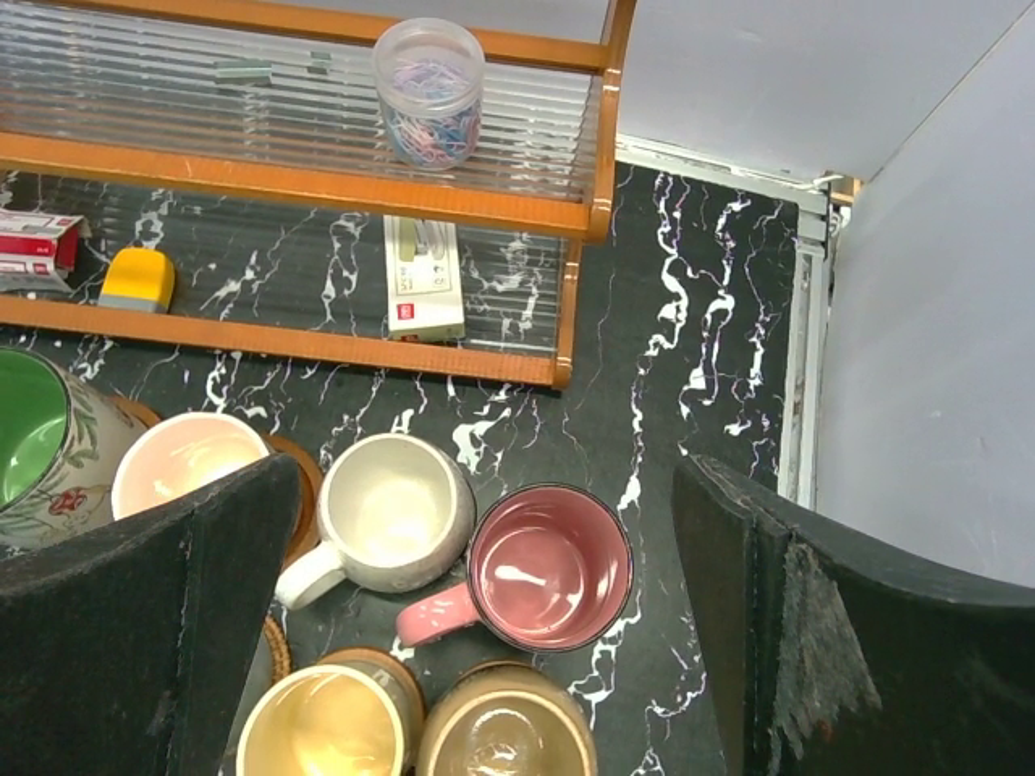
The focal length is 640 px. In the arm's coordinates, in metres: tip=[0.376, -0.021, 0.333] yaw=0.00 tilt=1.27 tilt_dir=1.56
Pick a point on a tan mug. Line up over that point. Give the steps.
Tan mug: pixel (505, 723)
Spot straight below the gripper: (476, 568)
Error right in the image ≈ 0.019 m
Error up in the image ≈ -0.080 m
Image right, in the arm's axes = (cos(yaw), sin(yaw)) = (cos(0.00), sin(0.00)) = (1.000, 0.000)
Image up, in the arm's axes = (-sin(yaw), cos(yaw)) = (0.000, 1.000)
Move = error right × image right + error up × image up = 0.019 × (1.000, 0.000) + (-0.080) × (0.000, 1.000) = (0.019, -0.080) m
Target = tip + move = (0.376, -0.021) + (0.019, -0.080) = (0.395, -0.101) m
Distance to move = √(0.019² + (-0.080)²) = 0.082 m
Lined up before the move (within 0.02 m)? 0.082 ≥ 0.02, so no
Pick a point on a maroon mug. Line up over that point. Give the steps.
Maroon mug: pixel (547, 586)
Spot straight below the gripper: (476, 568)
Error right in the image ≈ 0.050 m
Error up in the image ≈ 0.002 m
Image right, in the arm's axes = (cos(yaw), sin(yaw)) = (cos(0.00), sin(0.00)) = (1.000, 0.000)
Image up, in the arm's axes = (-sin(yaw), cos(yaw)) = (0.000, 1.000)
Move = error right × image right + error up × image up = 0.050 × (1.000, 0.000) + 0.002 × (0.000, 1.000) = (0.050, 0.002) m
Target = tip + move = (0.376, -0.021) + (0.050, 0.002) = (0.426, -0.019) m
Distance to move = √(0.050² + 0.002²) = 0.050 m
Lined up before the move (within 0.02 m)? 0.050 ≥ 0.02, so no
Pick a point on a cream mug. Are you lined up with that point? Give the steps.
Cream mug: pixel (397, 501)
Spot straight below the gripper: (476, 568)
Error right in the image ≈ -0.054 m
Error up in the image ≈ 0.058 m
Image right, in the arm's axes = (cos(yaw), sin(yaw)) = (cos(0.00), sin(0.00)) = (1.000, 0.000)
Image up, in the arm's axes = (-sin(yaw), cos(yaw)) = (0.000, 1.000)
Move = error right × image right + error up × image up = -0.054 × (1.000, 0.000) + 0.058 × (0.000, 1.000) = (-0.054, 0.058) m
Target = tip + move = (0.376, -0.021) + (-0.054, 0.058) = (0.322, 0.037) m
Distance to move = √((-0.054)² + 0.058²) = 0.079 m
Lined up (within 0.02 m)? 0.079 ≥ 0.02, so no
